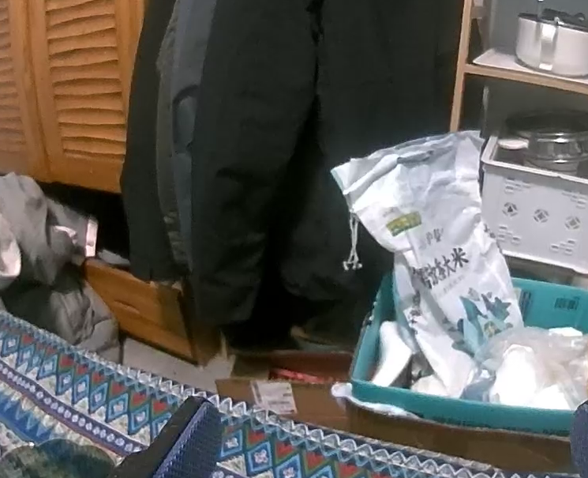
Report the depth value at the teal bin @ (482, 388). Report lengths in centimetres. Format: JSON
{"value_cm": 58.1}
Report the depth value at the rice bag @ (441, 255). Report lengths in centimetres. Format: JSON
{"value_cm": 65.8}
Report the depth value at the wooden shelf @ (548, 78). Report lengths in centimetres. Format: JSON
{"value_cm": 65.4}
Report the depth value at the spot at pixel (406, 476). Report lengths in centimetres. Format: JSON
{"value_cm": 43.2}
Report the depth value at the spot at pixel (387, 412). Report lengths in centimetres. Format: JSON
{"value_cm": 58.4}
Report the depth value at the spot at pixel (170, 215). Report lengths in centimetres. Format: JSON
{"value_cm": 78.8}
